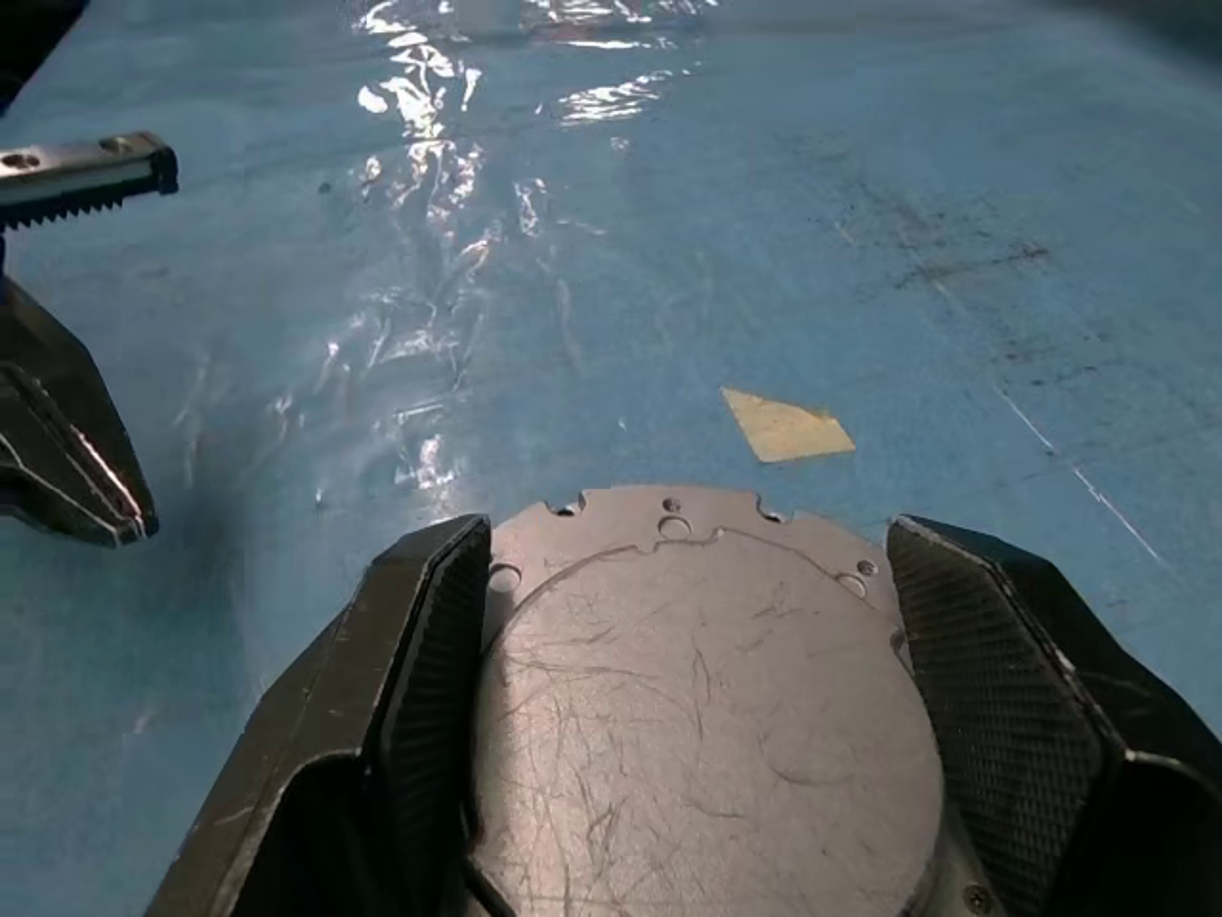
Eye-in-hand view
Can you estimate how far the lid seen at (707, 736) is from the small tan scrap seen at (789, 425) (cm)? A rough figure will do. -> 12
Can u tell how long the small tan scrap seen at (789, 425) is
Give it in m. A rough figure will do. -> 0.03
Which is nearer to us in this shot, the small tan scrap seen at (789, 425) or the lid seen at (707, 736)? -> lid
